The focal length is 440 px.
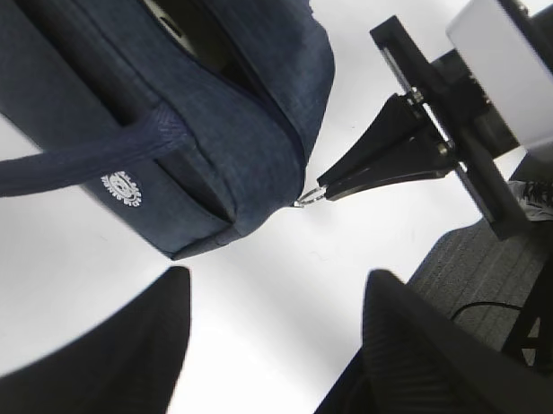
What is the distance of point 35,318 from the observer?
343 mm

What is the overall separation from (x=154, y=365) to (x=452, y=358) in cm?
5.9

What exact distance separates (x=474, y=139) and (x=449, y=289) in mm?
1221

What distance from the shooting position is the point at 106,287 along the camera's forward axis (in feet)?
1.184

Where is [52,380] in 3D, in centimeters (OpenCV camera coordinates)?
(-3.3, 2.6, 6.7)

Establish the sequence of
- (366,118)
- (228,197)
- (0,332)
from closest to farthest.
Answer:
1. (228,197)
2. (0,332)
3. (366,118)

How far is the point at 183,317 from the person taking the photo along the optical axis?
116 mm

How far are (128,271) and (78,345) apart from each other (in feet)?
0.990

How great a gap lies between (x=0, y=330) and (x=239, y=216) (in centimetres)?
24.9

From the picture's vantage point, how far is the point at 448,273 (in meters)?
1.347

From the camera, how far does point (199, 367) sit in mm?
368

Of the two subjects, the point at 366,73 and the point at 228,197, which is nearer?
the point at 228,197

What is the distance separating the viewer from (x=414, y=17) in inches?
19.88

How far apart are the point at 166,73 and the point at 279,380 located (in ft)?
0.966

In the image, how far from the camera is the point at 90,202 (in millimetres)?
368

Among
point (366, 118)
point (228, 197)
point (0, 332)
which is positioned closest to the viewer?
point (228, 197)

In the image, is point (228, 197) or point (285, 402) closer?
point (228, 197)

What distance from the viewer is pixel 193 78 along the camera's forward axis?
179 millimetres

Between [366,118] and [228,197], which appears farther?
[366,118]

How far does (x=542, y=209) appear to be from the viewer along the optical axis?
1.356m

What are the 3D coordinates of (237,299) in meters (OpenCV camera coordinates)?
(-0.034, 0.081, 0.387)

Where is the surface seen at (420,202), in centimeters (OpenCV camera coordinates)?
(14.8, -0.4, 45.6)

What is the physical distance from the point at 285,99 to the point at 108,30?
82 millimetres
